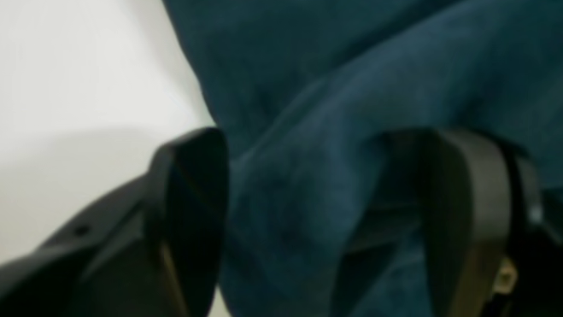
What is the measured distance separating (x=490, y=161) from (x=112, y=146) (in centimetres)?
12.7

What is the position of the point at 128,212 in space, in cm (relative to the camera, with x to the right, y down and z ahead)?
(-2.6, 1.0, 8.4)

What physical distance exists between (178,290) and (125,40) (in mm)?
93

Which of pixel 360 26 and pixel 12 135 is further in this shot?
pixel 12 135

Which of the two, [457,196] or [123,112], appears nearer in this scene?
[457,196]

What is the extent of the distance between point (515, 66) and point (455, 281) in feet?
0.148

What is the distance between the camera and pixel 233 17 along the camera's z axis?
0.364 ft

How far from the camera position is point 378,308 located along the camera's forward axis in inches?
4.43

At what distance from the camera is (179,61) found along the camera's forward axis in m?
0.145

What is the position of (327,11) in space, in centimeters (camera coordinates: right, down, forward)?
(1.1, -3.2, 10.5)

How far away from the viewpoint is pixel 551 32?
0.086 metres

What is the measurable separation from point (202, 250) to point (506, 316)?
0.059 m

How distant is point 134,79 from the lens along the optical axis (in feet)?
0.500

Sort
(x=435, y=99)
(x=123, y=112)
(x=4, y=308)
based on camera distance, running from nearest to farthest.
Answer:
(x=4, y=308) → (x=435, y=99) → (x=123, y=112)

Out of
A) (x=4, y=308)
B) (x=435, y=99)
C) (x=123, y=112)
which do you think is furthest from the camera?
(x=123, y=112)

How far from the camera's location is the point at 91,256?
0.244 feet

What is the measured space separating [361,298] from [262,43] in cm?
6.6

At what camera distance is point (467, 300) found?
0.244ft

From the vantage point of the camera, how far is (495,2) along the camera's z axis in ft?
0.293

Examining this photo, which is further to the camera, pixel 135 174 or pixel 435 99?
pixel 135 174

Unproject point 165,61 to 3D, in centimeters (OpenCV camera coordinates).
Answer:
(-3.4, -2.9, 14.7)

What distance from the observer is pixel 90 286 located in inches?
2.83

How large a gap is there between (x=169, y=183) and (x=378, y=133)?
43 millimetres
